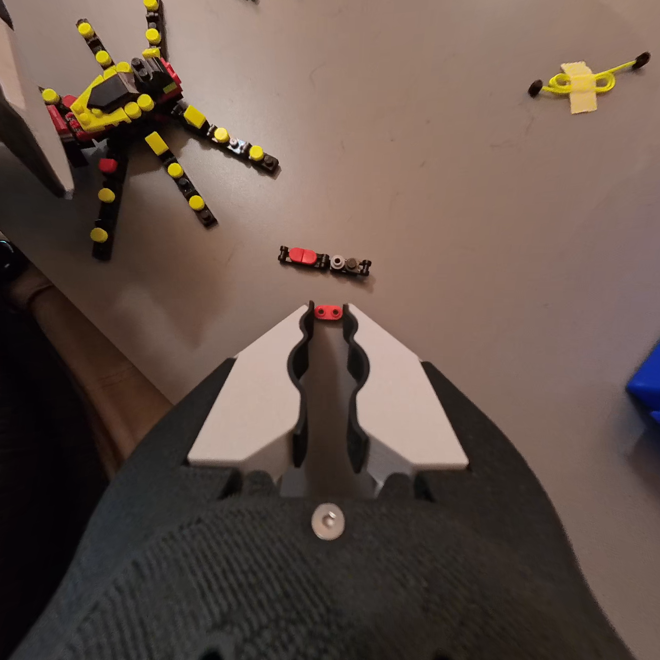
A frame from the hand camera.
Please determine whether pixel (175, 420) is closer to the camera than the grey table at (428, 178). yes
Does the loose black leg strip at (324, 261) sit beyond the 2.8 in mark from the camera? yes
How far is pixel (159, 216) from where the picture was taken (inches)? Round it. 7 in
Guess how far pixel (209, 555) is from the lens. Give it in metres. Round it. 0.05 m
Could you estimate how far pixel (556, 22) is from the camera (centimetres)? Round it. 18 cm
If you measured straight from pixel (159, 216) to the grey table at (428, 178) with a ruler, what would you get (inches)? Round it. 6 in
